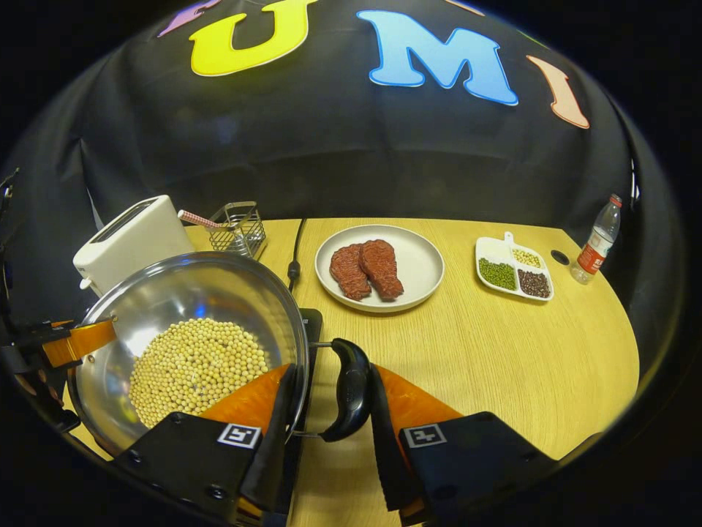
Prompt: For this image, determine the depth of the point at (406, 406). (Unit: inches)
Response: 3.4in

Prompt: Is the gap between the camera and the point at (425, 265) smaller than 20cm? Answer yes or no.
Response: no

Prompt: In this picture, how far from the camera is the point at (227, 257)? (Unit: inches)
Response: 8.1in

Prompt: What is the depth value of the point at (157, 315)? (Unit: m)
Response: 0.200m

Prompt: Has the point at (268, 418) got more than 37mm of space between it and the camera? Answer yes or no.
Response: yes

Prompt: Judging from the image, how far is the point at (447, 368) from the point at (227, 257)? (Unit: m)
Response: 0.286m

